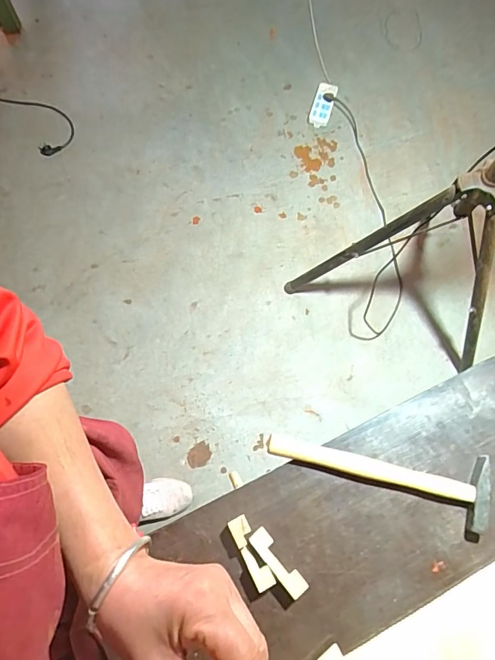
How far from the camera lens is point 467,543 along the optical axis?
52.5 cm

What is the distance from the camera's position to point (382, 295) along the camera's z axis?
4.712ft

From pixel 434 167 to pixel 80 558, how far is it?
5.661 feet

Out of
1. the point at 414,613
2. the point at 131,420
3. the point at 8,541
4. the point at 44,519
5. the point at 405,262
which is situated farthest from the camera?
the point at 405,262

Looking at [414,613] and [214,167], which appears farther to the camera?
[214,167]

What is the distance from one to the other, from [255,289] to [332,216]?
1.308 feet

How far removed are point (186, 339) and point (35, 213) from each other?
696 millimetres

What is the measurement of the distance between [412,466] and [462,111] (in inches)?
64.75

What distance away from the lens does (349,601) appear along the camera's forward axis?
50.4cm

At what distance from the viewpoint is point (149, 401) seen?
1.324 m

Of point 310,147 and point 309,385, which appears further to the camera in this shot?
point 310,147

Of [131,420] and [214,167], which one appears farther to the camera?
[214,167]

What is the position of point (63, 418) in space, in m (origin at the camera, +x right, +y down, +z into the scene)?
(-0.145, 0.070, 0.342)

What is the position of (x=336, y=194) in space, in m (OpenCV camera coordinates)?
(0.321, -0.489, 1.572)

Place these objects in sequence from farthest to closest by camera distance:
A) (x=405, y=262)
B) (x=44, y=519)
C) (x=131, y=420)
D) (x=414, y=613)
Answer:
(x=405, y=262) → (x=131, y=420) → (x=414, y=613) → (x=44, y=519)

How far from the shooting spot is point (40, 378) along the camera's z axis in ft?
1.110

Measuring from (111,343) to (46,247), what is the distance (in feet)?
1.378

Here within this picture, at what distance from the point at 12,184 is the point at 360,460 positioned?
4.946ft

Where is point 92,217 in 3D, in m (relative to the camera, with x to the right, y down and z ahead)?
(-0.536, -0.389, 1.504)

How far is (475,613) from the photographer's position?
1.636 feet

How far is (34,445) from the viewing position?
1.064ft

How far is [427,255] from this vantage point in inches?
59.55

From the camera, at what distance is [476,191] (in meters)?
0.925
